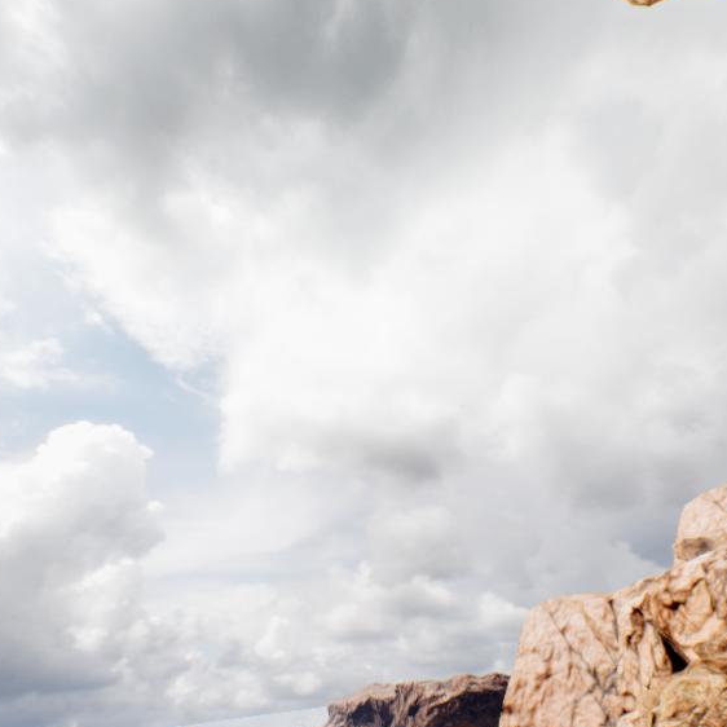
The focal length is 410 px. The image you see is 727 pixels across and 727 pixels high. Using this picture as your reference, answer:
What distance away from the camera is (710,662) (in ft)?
132

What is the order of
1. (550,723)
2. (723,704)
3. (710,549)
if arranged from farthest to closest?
(550,723), (710,549), (723,704)

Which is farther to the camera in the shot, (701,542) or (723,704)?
(701,542)

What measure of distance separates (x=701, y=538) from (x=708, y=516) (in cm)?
525

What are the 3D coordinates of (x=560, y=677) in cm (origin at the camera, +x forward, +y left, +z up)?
(7534, -3733, -5934)

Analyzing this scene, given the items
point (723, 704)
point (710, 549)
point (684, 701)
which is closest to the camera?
point (723, 704)

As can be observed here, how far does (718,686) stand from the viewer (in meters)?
36.6

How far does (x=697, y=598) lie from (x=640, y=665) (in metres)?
13.9

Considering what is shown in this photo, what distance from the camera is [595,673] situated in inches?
2789

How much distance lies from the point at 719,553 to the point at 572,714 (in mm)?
41240

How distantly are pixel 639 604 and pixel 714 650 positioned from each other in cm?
2179

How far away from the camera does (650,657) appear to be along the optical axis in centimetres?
5438

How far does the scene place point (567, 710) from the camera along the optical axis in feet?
231

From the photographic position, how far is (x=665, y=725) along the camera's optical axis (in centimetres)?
3620

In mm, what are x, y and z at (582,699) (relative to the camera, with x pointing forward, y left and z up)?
(69936, -38613, -59109)

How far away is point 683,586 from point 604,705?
31702 mm

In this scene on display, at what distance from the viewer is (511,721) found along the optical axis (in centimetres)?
7542

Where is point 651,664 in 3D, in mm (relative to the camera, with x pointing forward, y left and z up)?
(53596, -38894, -40692)

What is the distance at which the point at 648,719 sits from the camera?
40440mm

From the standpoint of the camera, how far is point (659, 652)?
53.9 metres

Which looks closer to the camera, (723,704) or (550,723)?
(723,704)

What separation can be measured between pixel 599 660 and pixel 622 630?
15.6 meters
